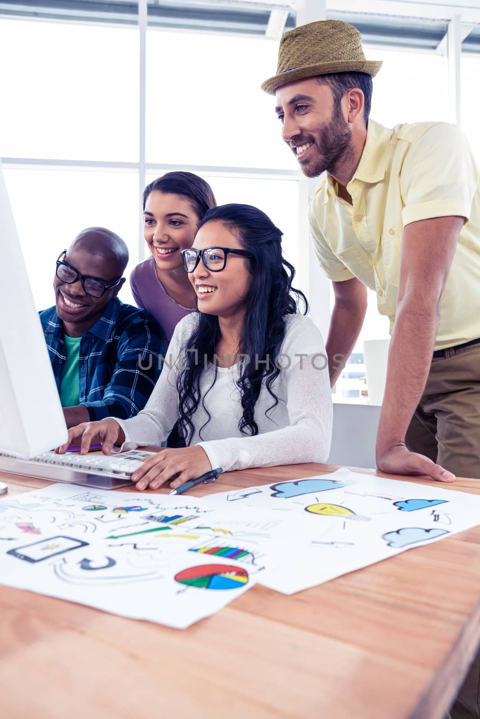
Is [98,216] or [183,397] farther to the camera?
[98,216]

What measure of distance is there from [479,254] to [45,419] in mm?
1187

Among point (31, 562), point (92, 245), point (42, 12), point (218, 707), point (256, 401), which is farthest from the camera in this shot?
point (42, 12)

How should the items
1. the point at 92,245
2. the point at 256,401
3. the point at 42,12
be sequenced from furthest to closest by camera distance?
the point at 42,12, the point at 92,245, the point at 256,401

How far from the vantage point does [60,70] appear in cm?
379

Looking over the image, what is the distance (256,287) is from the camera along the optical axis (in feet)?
4.98

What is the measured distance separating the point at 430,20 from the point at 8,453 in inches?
186

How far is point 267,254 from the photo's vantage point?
1548 mm

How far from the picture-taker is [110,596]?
1.45ft

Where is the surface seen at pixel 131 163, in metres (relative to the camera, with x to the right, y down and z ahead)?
(-0.73, -1.32, 3.78)

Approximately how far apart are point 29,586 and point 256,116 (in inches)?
158

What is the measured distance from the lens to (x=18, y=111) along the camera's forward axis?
3762mm

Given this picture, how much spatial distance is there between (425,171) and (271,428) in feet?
2.28

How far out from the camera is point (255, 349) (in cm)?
144

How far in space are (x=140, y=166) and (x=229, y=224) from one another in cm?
250

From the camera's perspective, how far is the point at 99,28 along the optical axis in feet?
12.6

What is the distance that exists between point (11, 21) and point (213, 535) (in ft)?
14.1

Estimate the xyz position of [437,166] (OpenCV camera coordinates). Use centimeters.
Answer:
(43, -42, 123)

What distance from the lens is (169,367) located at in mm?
1543

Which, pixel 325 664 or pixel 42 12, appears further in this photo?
pixel 42 12

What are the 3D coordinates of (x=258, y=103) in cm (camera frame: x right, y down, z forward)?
(13, -181, 398)

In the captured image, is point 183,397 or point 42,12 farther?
point 42,12

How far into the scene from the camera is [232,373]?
1469 millimetres
